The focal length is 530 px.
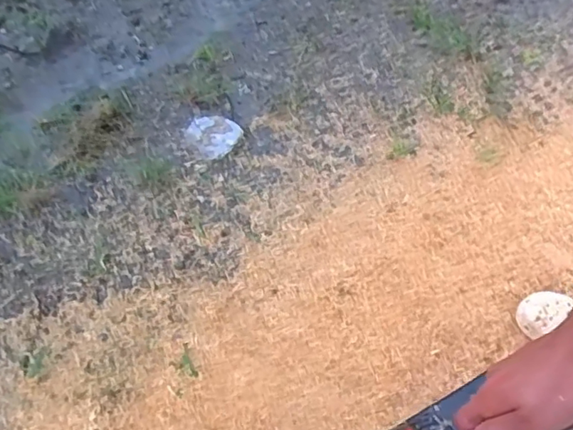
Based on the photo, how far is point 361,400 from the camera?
101.8cm

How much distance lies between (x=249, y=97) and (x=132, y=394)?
828 millimetres

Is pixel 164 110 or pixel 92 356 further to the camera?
pixel 164 110

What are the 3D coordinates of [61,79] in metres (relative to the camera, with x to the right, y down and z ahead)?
(-0.613, -0.370, 1.465)

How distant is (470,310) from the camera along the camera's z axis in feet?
3.60

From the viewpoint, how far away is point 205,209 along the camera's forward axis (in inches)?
49.94

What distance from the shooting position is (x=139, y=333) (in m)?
1.11

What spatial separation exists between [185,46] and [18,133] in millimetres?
529

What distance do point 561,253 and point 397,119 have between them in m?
0.53

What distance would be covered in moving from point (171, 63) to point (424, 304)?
98.7 centimetres

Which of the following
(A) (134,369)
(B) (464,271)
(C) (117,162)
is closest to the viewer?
(A) (134,369)

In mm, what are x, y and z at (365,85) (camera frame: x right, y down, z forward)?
(225, -370, 1508)

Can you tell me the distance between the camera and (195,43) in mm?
1594

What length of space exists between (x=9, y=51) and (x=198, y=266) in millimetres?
871

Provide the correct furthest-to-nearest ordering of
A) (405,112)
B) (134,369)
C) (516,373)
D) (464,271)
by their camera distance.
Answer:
(405,112) > (464,271) > (134,369) > (516,373)

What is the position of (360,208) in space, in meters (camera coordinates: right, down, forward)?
(0.178, -0.015, 1.275)

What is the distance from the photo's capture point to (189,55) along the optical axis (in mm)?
1571

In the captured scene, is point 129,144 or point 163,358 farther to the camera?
point 129,144

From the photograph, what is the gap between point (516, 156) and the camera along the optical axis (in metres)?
1.42

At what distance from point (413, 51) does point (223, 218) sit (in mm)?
822

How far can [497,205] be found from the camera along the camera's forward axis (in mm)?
1306

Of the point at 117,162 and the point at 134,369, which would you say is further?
the point at 117,162

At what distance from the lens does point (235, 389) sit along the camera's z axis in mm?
1035
